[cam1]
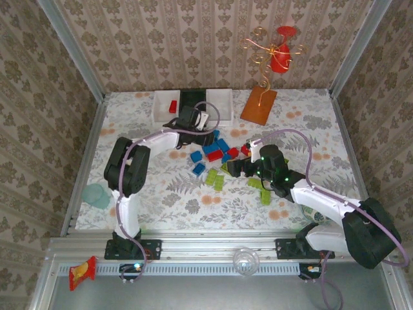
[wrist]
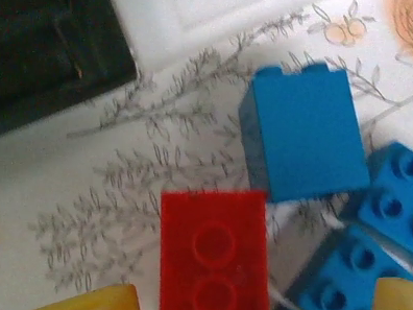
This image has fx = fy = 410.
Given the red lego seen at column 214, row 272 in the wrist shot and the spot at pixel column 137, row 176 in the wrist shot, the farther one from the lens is the spot at pixel column 137, row 176 in the wrist shot.
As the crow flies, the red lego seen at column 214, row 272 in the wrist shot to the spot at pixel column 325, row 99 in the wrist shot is 0.063m.
